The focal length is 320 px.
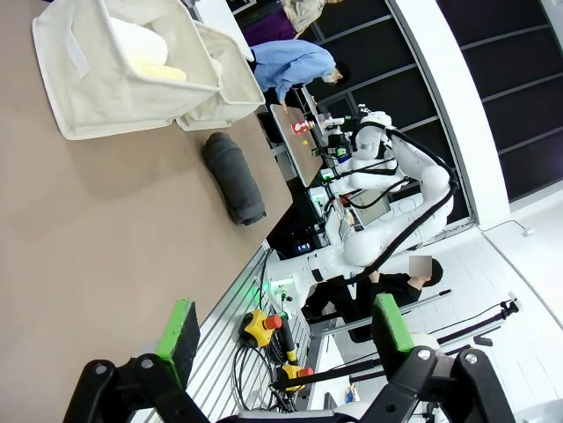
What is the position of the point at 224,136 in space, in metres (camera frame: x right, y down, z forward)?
(-0.123, -0.176, 0.676)

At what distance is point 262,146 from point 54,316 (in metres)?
0.92

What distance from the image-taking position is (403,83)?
3.68 meters

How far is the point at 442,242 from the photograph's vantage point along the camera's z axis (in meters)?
3.83

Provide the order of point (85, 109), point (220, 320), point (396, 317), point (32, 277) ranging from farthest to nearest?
point (220, 320), point (85, 109), point (32, 277), point (396, 317)

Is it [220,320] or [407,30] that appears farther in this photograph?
[407,30]

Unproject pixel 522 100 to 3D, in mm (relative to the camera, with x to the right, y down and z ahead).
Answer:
(3221, -1549, 3164)

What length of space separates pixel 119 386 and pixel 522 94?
15.674 feet

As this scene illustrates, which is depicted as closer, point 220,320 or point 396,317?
point 396,317

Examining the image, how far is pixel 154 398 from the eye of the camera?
8.2 centimetres

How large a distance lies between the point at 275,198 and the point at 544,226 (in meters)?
3.62

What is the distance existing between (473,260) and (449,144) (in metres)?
1.58

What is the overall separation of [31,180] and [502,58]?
15.383 ft

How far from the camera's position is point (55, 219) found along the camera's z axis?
297 mm

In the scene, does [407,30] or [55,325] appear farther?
[407,30]

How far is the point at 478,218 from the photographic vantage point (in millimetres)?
3755

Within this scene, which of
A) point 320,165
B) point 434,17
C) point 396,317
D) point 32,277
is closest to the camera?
point 396,317

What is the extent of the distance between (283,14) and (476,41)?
2.65 meters

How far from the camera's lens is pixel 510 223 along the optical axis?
3.33 meters

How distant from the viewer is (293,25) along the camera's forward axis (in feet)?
7.91

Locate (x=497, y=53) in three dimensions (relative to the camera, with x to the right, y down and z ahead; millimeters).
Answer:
(2818, -2122, 3073)

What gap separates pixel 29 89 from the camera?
0.29 m

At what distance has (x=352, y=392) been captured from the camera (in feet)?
4.17
